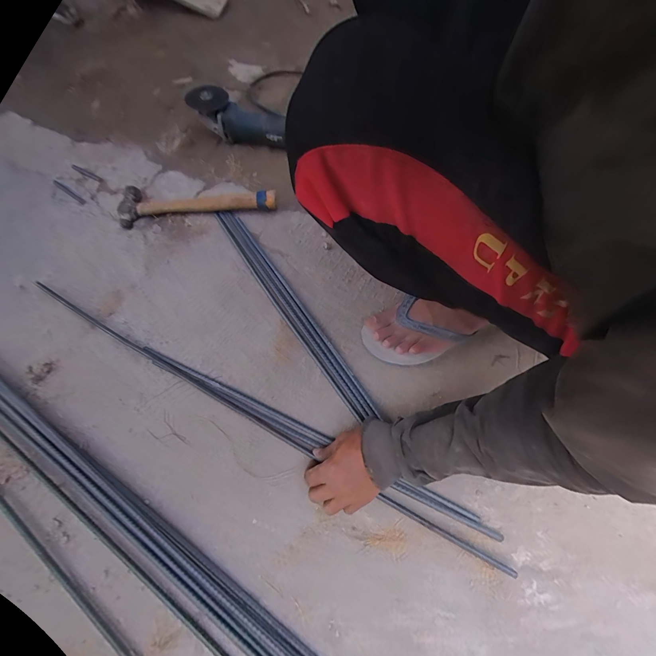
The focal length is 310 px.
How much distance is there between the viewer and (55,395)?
1.776ft

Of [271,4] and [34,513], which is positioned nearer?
[34,513]

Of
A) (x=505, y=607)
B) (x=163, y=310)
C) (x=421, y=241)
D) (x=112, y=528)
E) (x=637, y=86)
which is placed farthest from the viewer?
(x=163, y=310)

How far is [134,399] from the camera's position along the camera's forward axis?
1.741 feet

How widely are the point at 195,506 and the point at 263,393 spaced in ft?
0.624

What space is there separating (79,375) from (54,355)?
0.066 meters

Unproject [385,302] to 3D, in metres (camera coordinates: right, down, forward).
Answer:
(0.108, -0.048, 0.577)

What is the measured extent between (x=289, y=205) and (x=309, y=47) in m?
0.914

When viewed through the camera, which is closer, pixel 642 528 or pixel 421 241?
pixel 421 241

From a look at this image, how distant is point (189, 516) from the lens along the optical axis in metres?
0.458

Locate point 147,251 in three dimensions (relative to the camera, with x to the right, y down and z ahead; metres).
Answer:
(-0.386, -0.164, 0.661)

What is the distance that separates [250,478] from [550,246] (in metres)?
0.474

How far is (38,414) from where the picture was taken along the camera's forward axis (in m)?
0.517

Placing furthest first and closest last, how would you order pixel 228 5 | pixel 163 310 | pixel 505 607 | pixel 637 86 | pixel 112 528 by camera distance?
pixel 228 5, pixel 163 310, pixel 112 528, pixel 505 607, pixel 637 86

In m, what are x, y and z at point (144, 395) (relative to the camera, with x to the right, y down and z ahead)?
(-0.315, 0.117, 0.531)

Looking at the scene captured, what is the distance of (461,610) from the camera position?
1.314 feet

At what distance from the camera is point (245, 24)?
107.7 centimetres

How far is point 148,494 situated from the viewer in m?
0.470

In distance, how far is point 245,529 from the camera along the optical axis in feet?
1.473

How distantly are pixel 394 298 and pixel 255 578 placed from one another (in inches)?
19.06

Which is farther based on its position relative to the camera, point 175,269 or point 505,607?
point 175,269

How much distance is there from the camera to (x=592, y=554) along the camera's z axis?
1.382 ft

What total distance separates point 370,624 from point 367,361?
13.83 inches
